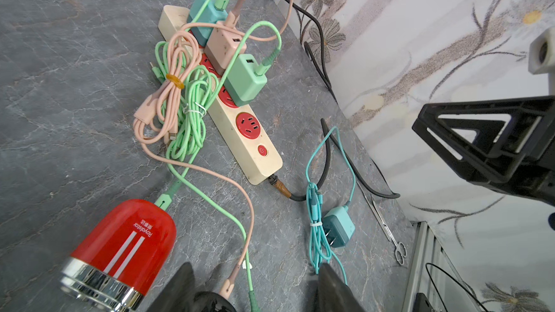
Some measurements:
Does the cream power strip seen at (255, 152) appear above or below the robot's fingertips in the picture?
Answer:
Above.
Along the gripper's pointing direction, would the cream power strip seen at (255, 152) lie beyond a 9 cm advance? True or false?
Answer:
True.
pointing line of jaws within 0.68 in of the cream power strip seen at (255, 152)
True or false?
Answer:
False.
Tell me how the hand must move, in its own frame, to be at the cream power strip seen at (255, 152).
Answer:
0.4 cm left, 2.8 cm down and 17.3 cm forward.
